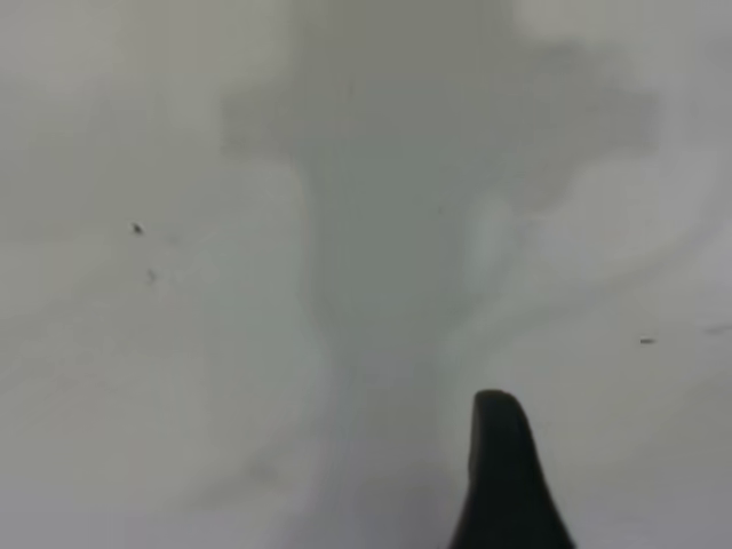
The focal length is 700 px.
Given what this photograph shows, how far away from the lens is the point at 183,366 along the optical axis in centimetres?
31.5

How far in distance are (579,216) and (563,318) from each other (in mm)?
46

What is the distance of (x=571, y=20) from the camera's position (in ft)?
0.780

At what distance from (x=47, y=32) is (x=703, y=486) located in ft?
1.103

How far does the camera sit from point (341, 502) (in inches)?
13.74

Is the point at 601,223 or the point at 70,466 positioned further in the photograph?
the point at 70,466

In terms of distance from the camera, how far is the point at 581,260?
0.280 meters

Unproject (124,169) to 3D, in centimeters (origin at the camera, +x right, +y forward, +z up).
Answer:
(-9.6, 27.2, 4.4)

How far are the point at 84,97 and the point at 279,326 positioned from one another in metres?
0.117

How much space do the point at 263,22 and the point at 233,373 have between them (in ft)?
0.498

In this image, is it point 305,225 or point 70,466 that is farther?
point 70,466

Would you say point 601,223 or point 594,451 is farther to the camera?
point 594,451

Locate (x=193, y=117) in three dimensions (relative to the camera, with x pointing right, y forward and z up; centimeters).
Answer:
(-6.7, 26.0, 6.1)

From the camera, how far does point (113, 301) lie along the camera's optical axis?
301 mm

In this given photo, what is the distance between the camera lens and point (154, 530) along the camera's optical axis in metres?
0.364

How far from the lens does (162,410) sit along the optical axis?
12.90 inches

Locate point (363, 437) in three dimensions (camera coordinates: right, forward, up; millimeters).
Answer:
(-5, 329, -73)

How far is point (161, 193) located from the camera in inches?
10.87

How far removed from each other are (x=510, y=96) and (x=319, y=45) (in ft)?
0.229

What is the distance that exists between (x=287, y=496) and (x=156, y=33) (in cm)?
22.1

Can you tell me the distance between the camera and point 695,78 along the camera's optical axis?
24.5 centimetres
